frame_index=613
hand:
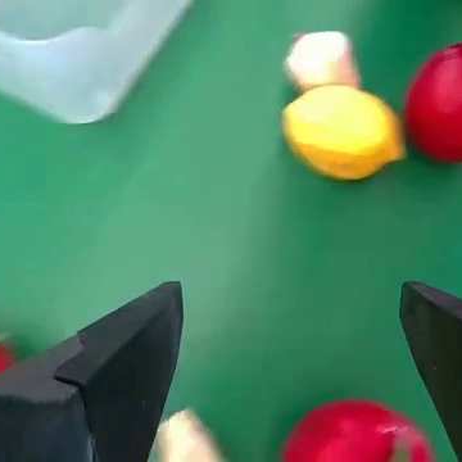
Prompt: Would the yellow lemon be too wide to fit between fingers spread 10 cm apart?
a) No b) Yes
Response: a) No

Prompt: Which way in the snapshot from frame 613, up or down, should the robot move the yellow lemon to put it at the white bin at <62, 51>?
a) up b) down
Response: a) up

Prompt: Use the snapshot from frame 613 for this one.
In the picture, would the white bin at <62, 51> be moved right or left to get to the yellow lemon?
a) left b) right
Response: b) right

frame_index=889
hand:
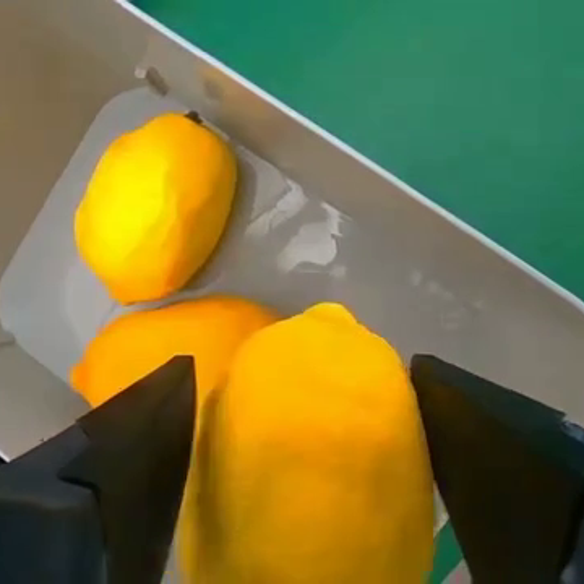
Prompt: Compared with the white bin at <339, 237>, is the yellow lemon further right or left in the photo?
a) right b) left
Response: b) left

